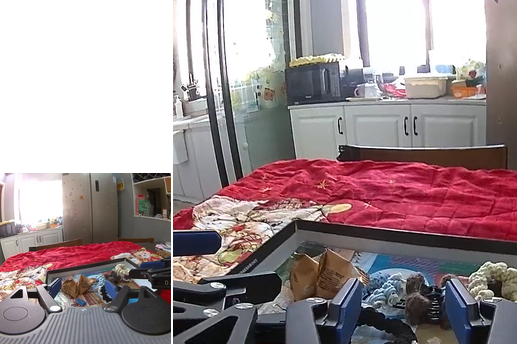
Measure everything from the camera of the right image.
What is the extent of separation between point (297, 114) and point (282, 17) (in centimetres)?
81.9

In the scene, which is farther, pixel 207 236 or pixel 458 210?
pixel 458 210

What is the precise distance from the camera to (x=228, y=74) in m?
1.896

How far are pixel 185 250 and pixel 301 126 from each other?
212.3 centimetres

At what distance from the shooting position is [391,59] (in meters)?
2.316

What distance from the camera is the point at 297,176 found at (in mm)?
691

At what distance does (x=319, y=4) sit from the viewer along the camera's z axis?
2357mm

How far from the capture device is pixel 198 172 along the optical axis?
275.9 centimetres

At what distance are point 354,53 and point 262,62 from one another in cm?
68.3

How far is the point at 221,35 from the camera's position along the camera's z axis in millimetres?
1782

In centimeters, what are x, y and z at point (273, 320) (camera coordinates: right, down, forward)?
(-2.2, 4.2, 8.6)

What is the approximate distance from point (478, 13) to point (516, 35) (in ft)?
2.950

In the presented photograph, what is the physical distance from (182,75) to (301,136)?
232.5 cm

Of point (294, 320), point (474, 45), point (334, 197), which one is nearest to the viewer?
point (294, 320)

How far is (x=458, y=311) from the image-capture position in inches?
3.82

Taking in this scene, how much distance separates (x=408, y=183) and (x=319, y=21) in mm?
2214

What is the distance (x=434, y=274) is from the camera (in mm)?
314

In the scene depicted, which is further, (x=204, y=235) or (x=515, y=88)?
(x=515, y=88)

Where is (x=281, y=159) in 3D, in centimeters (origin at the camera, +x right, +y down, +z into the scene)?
(-48.3, -10.2, 242.6)

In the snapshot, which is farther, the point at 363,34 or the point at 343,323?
the point at 363,34

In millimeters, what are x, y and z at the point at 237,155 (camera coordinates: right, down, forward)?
(-705, -119, 2038)

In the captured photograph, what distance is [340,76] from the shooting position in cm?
205.6

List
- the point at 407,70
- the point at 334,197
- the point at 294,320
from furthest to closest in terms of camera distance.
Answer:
the point at 407,70 > the point at 334,197 > the point at 294,320
